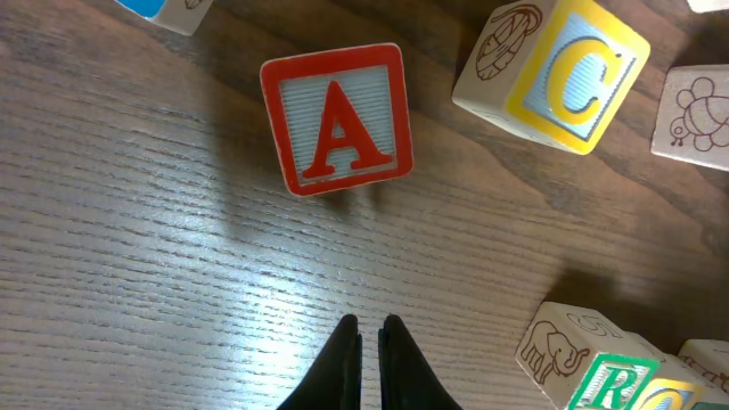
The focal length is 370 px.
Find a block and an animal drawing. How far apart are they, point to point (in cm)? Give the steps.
Block: pixel (558, 60), depth ≈ 8.4 cm
Animal drawing: pixel (550, 354), depth ≈ 13.8 cm
Gap in the image plane ≈ 9.3 cm
Depth gap = 13.8 - 8.4 = 5.4 cm
Total distance = √(gap in the image plane² + depth gap²) = √(9.3² + 5.4²) = 10.8 cm
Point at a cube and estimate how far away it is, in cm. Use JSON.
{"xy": [590, 368], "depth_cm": 12.3}
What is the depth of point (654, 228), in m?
0.148
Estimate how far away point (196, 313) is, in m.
0.120
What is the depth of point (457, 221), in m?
0.128
